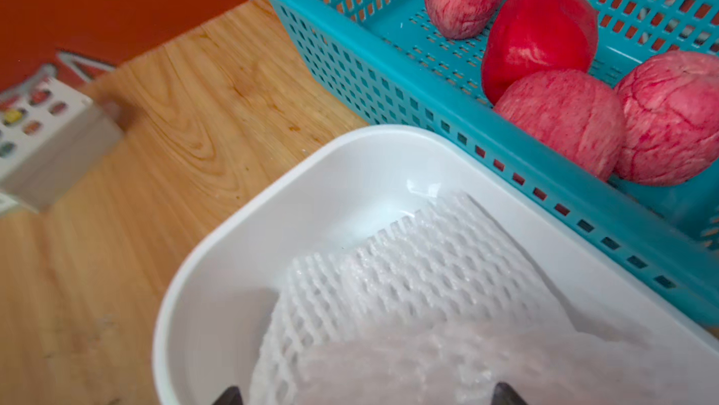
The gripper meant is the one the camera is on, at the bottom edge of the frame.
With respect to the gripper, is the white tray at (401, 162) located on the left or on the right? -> right
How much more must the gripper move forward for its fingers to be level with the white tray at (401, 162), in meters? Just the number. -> 0.123
